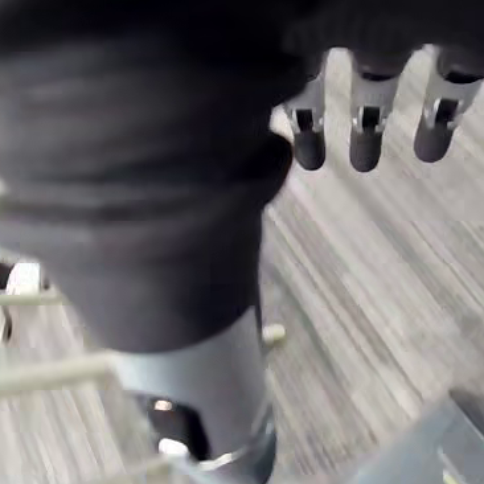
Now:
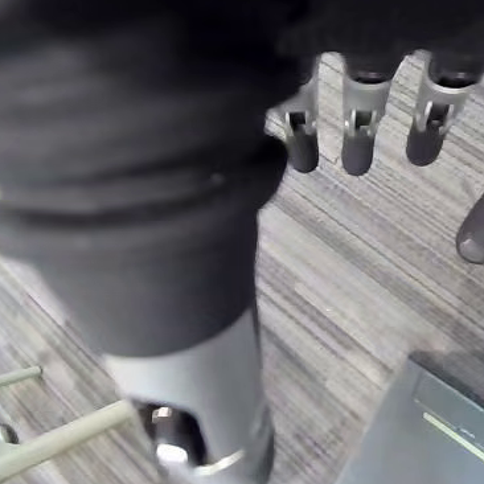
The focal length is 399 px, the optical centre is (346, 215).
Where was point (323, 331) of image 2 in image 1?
[360, 333]
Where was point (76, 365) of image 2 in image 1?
hidden
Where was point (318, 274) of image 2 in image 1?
[369, 269]
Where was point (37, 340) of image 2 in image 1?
hidden
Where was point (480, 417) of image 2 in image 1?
out of view
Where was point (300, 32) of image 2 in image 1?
on the gripper
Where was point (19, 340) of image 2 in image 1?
hidden
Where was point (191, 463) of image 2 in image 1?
on the gripper
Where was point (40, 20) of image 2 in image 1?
on the gripper
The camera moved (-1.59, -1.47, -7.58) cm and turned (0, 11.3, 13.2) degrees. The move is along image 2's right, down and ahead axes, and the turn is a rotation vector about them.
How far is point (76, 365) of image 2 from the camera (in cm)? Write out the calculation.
Same point in image 1: hidden, so can't triangulate
Estimated depth ≈ 88.9 cm
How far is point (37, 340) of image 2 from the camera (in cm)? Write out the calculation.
Same point in image 1: hidden, so can't triangulate
Estimated depth ≈ 93.6 cm
